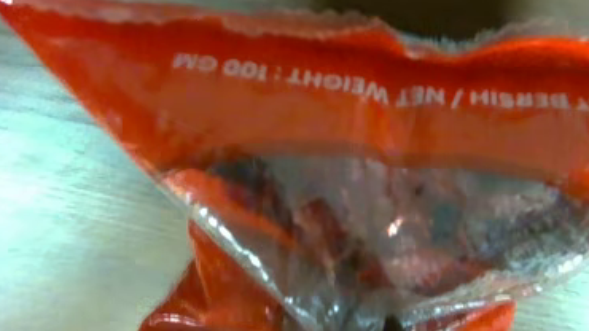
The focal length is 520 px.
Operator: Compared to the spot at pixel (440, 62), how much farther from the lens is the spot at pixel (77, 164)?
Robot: Roughly 4.9 cm.
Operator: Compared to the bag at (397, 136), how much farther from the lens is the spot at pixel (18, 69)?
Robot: Roughly 3.4 cm.
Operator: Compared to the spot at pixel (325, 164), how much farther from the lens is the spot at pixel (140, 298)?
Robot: Roughly 6.4 cm.
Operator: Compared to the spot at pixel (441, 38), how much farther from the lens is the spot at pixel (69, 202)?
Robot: Roughly 5.3 cm.
